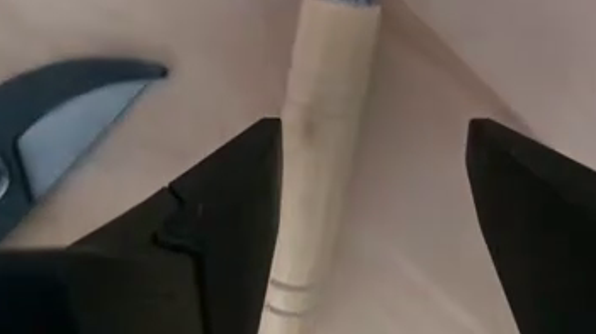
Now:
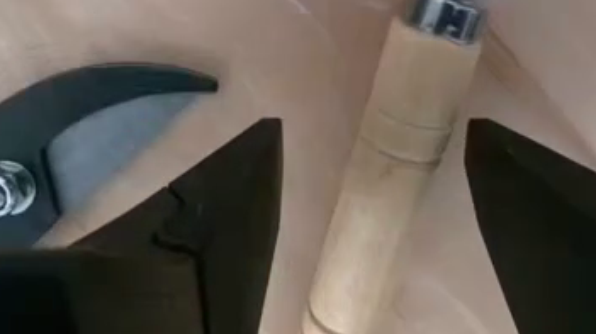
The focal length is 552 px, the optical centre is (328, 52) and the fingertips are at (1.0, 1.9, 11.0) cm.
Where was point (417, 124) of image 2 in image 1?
[332, 81]
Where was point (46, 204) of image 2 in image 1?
[19, 191]
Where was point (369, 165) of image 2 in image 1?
[295, 124]
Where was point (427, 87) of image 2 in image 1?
[338, 48]
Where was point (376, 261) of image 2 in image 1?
[311, 213]
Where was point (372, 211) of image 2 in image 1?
[302, 166]
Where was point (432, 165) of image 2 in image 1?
[347, 118]
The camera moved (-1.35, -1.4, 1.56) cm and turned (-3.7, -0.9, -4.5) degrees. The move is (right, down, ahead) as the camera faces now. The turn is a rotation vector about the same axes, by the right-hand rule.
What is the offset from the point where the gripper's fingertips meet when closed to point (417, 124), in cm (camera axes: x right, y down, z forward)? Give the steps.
In image 1: (332, 81)
Lens distortion: small
Without the rotation = (332, 81) rotated by (3.7, 0.9, 4.5) degrees = (340, 46)
Disparity in y = 46 - 124 = -78 px
Pixels from centre = 46 - 52 = -6 px
Depth = (focal length * move down - pixels from centre * move ahead) / disparity = (552 * (-1.4) - (-6) * 1.56) / (-78) = (-772.8 - (-9.36)) / (-78) = -763.44 / (-78) = 9.8 cm
Right of the camera = (x - centre x) * depth / focal length = (417 - 328) * 9.8 / 552 = 1.6 cm
Down from the camera = (y - centre y) * depth / focal length = (124 - 52) * 9.8 / 552 = 1.3 cm
Offset = (right, down, depth) - fingertips = (1.6, 1.3, 9.8) - (1.0, 1.9, 11.0) = (0.6, -0.6, -1.2) cm
Is that point where the fingertips would close? yes
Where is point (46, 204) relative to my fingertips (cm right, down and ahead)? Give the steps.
In image 1: (19, 191)
Lens distortion: small
Without the rotation = (19, 191) rotated by (3.7, 0.9, 4.5) degrees = (26, 129)
Disparity in y = 129 - 204 = -75 px
Pixels from centre = 129 - 52 = 77 px
Depth = (focal length * move down - pixels from centre * move ahead) / disparity = (552 * (-1.4) - 77 * 1.56) / (-75) = (-772.8 - 120.12) / (-75) = -892.92 / (-75) = 11.9 cm
Right of the camera = (x - centre x) * depth / focal length = (46 - 328) * 11.9 / 552 = -6.1 cm
Down from the camera = (y - centre y) * depth / focal length = (204 - 52) * 11.9 / 552 = 3.3 cm
Offset = (right, down, depth) - fingertips = (-6.1, 3.3, 11.9) - (1.0, 1.9, 11.0) = (-7.1, 1.4, 0.9) cm
Is that point where the fingertips would close? no
